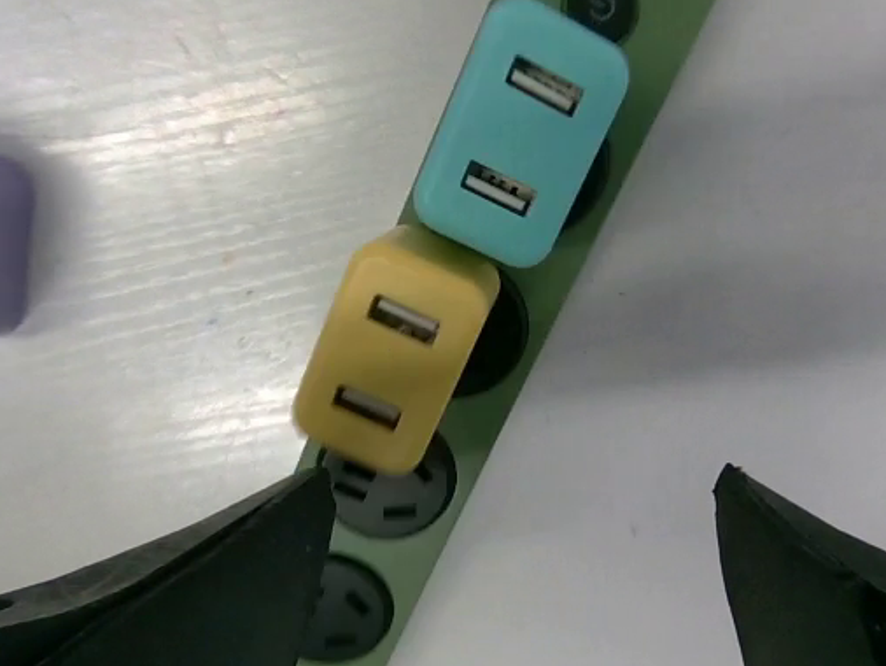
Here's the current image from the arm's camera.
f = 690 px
1. Going from the green power strip at (653, 20) to the teal USB adapter at (540, 90), what are the camera-frame left/right, up/down and forward/back distances? [millimetres] Roughly is fine. Count right and down and forward as positive. Return JSON.
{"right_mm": -25, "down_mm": 35, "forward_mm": -41}
2. quick one: in the image, would the green power strip at (653, 20) go down or up to get to the purple power strip at (2, 198)? Return JSON.
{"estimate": "down"}
3. If someone slid the yellow plug at (415, 295) over to the green power strip at (653, 20), would it travel up or down in the frame? Return JSON.
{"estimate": "up"}
4. For the purple power strip at (2, 198), the stationary target, which direction must the yellow plug at (415, 295) be moved horizontally in the image? Return JSON.
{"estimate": "left"}
